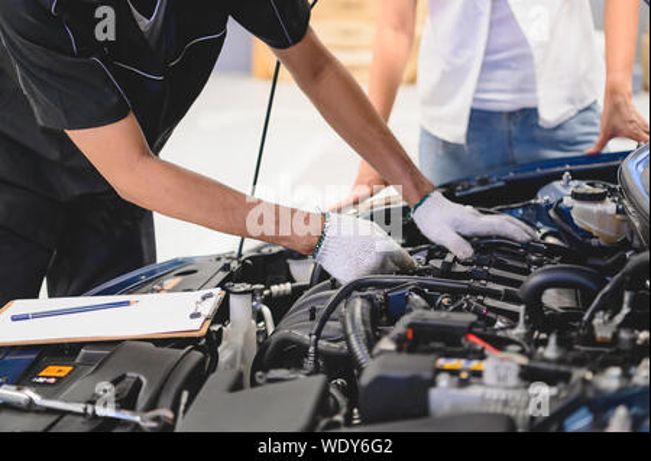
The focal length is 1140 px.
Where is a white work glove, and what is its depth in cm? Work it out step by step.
Position in the image: (463, 224)
Edge pixels: (413, 216), (534, 236)
Apparent span = √((534 - 413)² + (236 - 216)²) = 123 px
Real span ≈ 19.7 cm
Distance = focal length × real span / apparent span = 1140 × 19.7 / 123 = 182.6 cm
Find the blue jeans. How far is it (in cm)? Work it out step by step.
Position in the image: (505, 143)
Edge pixels: (420, 161), (599, 123)
Apparent span = √((599 - 420)² + (161 - 123)²) = 183 px
Real span ≈ 35.4 cm
Distance = focal length × real span / apparent span = 1140 × 35.4 / 183 = 220.5 cm
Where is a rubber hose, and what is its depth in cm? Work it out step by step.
Position in the image: (557, 281)
Edge pixels: (522, 298), (598, 272)
Apparent span = √((598 - 522)² + (298 - 272)²) = 80 px
Real span ≈ 10.1 cm
Distance = focal length × real span / apparent span = 1140 × 10.1 / 80 = 143.9 cm
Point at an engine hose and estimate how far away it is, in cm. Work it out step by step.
Position in the image: (391, 283)
Edge pixels: (314, 324), (517, 292)
Apparent span = √((517 - 314)² + (324 - 292)²) = 206 px
Real span ≈ 28.4 cm
Distance = focal length × real span / apparent span = 1140 × 28.4 / 206 = 157.2 cm
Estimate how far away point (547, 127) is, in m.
2.16
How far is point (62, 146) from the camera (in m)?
1.97
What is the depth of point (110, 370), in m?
1.46
